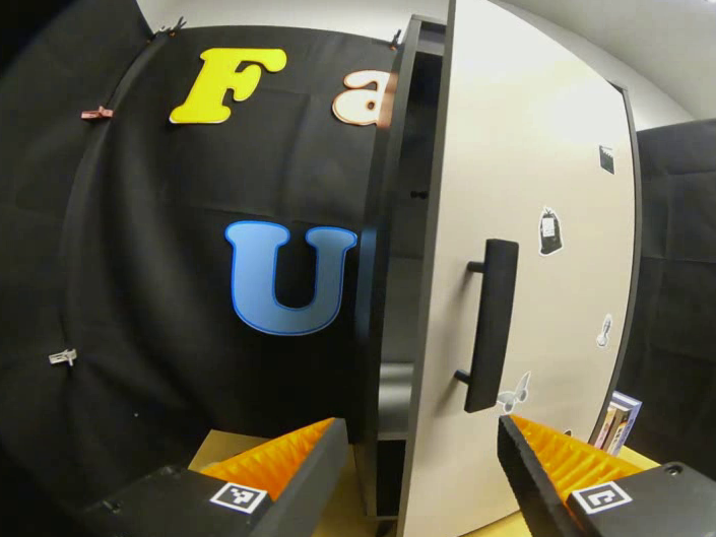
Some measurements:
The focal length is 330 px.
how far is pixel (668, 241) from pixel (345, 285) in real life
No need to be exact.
about 46 inches
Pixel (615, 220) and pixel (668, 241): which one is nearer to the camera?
pixel (615, 220)
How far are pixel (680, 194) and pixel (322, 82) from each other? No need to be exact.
about 52 inches
